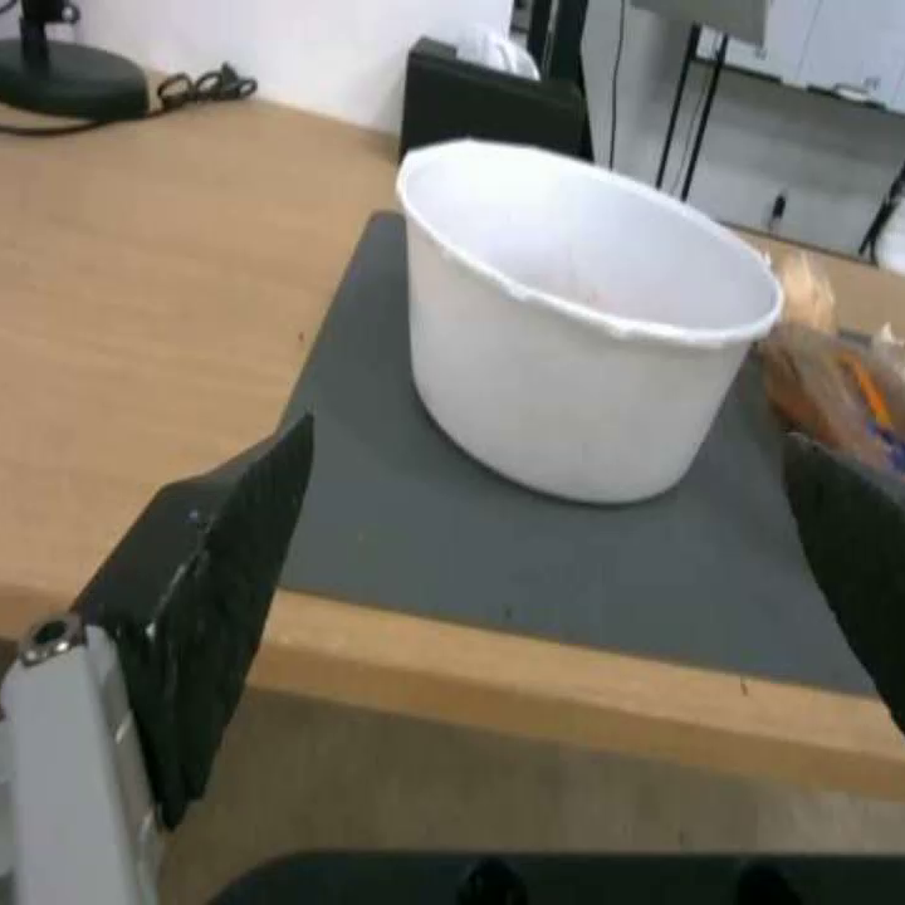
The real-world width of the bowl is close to 18 centimeters.
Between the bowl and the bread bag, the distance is 29 centimeters.
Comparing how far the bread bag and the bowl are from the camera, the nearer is the bowl.
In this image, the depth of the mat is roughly 31 centimeters.
